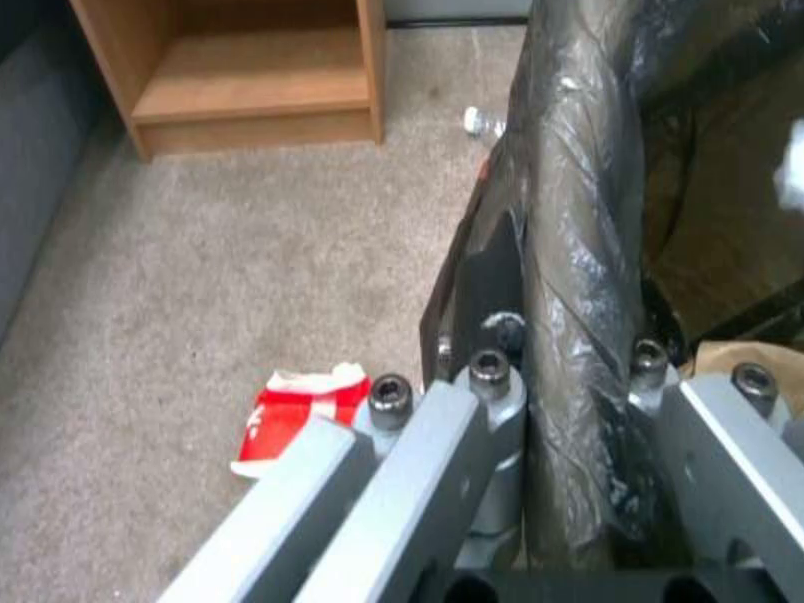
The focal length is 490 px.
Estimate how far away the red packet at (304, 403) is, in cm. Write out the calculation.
Actual size ≈ 13.1 cm
Endpoints: (244, 438), (362, 370)
Size in pixels = √((362 - 244)² + (438 - 370)²) = 136 px
Depth = focal length × actual size / size in pixels = 490 × 13.1 / 136 = 47.2 cm
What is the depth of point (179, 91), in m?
0.763
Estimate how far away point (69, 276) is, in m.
0.638
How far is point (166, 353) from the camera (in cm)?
57.5
